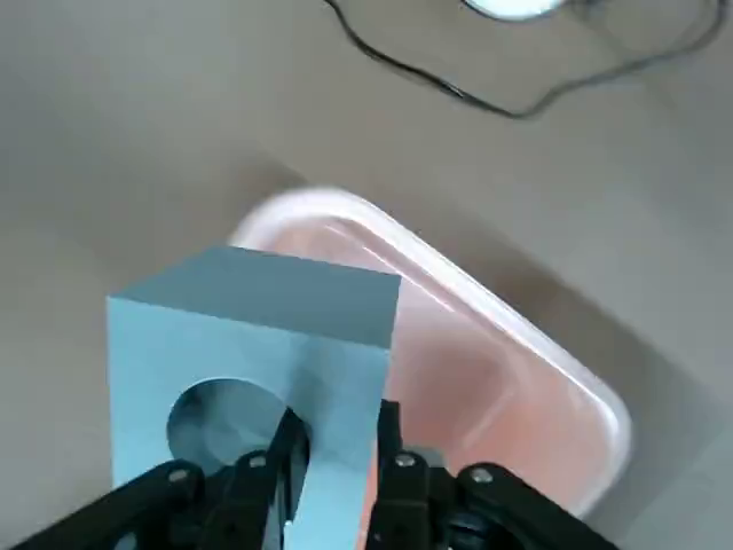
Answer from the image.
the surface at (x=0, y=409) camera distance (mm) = 421
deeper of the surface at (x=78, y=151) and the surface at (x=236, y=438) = surface at (x=78, y=151)
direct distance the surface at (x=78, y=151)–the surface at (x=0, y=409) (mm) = 259
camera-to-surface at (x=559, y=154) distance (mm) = 412
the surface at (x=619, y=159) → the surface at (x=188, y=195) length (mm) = 399
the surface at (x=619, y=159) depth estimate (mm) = 416
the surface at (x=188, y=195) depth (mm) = 394
